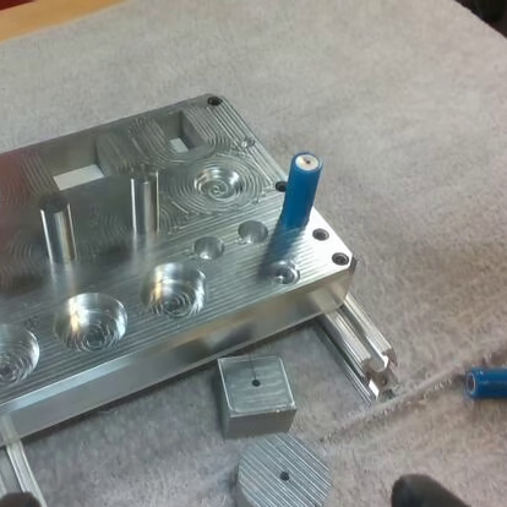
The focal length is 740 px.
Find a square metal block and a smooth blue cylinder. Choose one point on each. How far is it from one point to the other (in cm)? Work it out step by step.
Square metal block: at (257, 404), depth ~ 42.2 cm
Smooth blue cylinder: at (306, 165), depth ~ 43.1 cm
Difference across the image ~ 14.0 cm
Depth difference = 43.1 - 42.2 = 0.9 cm
Straight-line distance = sqrt(difference across the image**2 + depth difference**2) = sqrt(14.0**2 + 0.9**2) = 14.0 cm
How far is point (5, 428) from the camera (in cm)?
39.7
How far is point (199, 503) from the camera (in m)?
0.42
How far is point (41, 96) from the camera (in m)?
0.62
